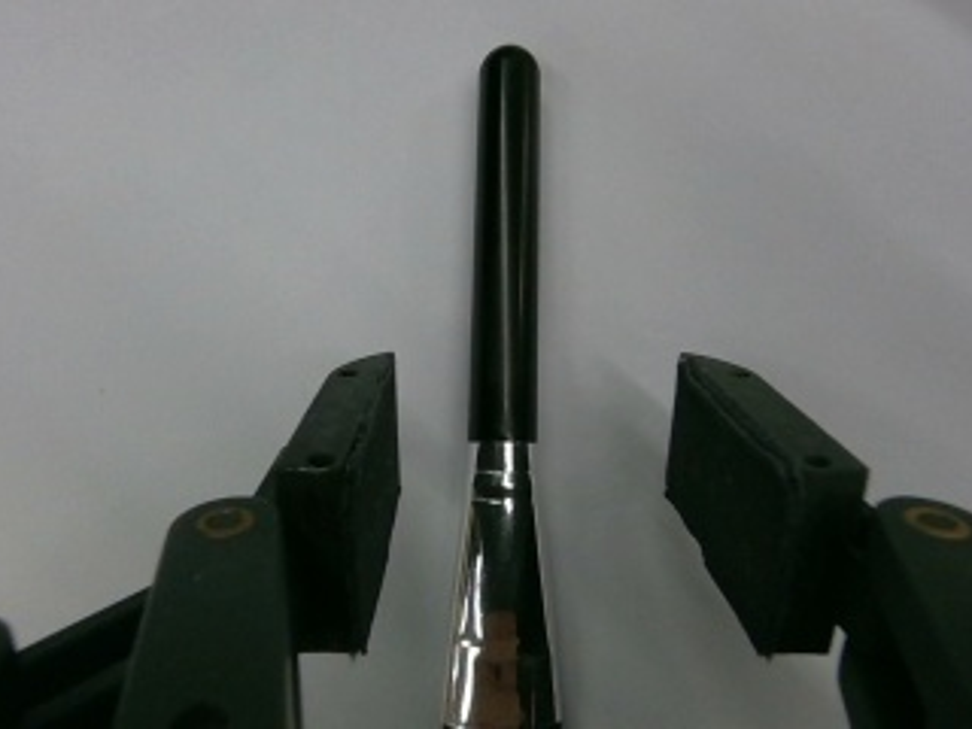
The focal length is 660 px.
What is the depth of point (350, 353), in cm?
12.0
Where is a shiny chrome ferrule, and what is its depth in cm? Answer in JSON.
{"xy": [499, 691], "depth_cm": 8.9}
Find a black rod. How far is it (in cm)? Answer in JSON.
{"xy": [505, 308], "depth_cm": 11.3}
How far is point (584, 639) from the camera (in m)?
0.112
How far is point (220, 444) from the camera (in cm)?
11.8
